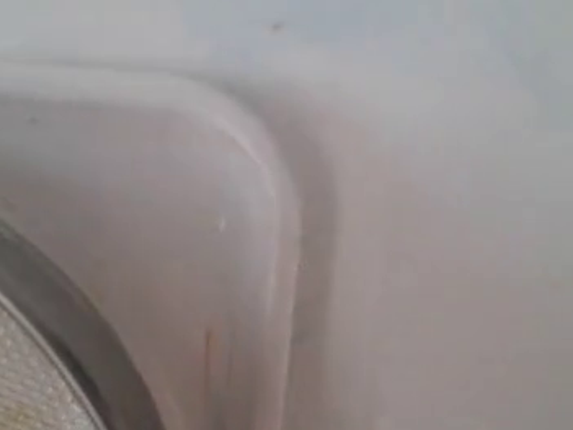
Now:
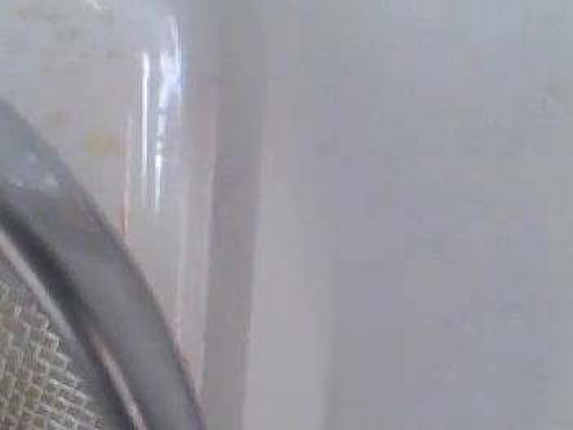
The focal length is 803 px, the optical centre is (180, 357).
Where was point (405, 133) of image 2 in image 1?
[455, 307]
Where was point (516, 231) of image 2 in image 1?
[544, 393]
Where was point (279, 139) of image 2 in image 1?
[347, 304]
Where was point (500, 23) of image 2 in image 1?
[539, 227]
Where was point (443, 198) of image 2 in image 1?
[484, 362]
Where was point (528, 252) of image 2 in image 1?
[553, 410]
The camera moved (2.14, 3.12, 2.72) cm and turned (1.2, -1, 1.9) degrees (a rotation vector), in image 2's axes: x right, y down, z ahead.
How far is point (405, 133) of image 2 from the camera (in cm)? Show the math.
Match in image 1: (455, 307)
Lens distortion: small
Corrected for the turn = (455, 307) rotated by (-1.2, 1, -1.9) degrees = (469, 314)
Disparity in y = 314 - 133 = 181 px
Pixels from centre = 314 - 357 = -43 px
Depth = (focal length * move down - pixels from centre * move ahead) / disparity = (803 * 3.12 - (-43) * 2.72) / 181 = (2505.36 - (-116.96)) / 181 = 2622.32 / 181 = 14.5 cm
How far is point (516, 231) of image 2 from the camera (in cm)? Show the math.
Match in image 1: (544, 393)
Lens distortion: small
Corrected for the turn = (544, 393) rotated by (-1.2, 1, -1.9) degrees = (563, 398)
Disparity in y = 398 - 231 = 167 px
Pixels from centre = 398 - 357 = 41 px
Depth = (focal length * move down - pixels from centre * move ahead) / disparity = (803 * 3.12 - 41 * 2.72) / 167 = (2505.36 - 111.52) / 167 = 2393.84 / 167 = 14.3 cm
